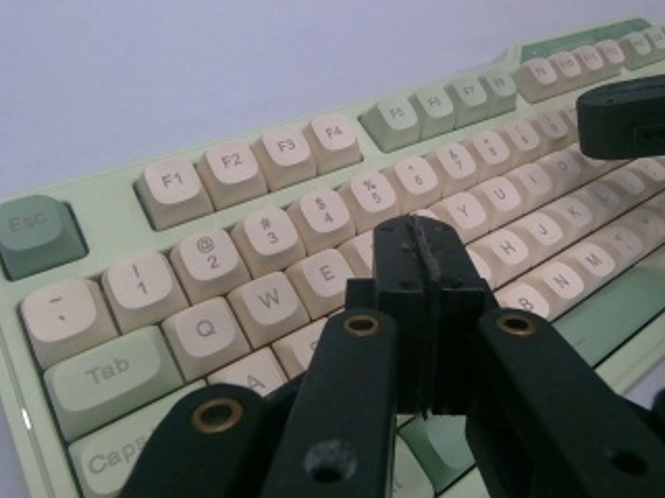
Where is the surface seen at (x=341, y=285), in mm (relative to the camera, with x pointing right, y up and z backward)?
(3, -11, -134)

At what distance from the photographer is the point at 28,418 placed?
110 mm

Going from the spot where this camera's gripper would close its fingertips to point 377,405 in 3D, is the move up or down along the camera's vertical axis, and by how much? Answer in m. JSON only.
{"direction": "down", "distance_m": 0.018}

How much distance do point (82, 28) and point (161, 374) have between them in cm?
19.7

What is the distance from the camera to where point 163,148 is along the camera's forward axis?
0.194 meters

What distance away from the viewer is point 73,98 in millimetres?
202

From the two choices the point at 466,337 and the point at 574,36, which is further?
the point at 574,36

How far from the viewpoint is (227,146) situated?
0.145 m

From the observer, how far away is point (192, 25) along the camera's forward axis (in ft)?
0.794

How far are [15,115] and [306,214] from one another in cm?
13.8

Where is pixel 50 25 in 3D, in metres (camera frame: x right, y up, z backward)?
(-0.134, 0.107, -0.224)

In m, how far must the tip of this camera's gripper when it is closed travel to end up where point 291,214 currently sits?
0.047

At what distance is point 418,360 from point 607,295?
0.358ft

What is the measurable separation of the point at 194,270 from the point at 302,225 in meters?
0.035

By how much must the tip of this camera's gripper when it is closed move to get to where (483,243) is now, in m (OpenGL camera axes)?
(0.034, 0.004, -0.042)

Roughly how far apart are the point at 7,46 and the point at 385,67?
0.180 metres

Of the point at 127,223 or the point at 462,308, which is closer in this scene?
the point at 462,308

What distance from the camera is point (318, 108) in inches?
8.78

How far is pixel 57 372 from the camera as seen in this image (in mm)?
108

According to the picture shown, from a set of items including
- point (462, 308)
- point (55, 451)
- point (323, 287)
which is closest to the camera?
point (462, 308)

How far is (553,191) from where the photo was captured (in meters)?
0.173

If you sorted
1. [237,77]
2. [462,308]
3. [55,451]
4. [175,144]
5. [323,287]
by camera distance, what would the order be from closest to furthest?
[462,308] < [55,451] < [323,287] < [175,144] < [237,77]

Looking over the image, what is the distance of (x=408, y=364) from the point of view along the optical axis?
0.080 metres

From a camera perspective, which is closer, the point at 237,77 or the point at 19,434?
the point at 19,434

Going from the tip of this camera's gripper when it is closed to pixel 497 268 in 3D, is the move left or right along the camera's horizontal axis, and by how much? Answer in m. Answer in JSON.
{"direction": "right", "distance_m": 0.038}

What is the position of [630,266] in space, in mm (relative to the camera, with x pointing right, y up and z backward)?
(113, -7, -163)

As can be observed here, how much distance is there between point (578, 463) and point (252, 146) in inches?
5.20
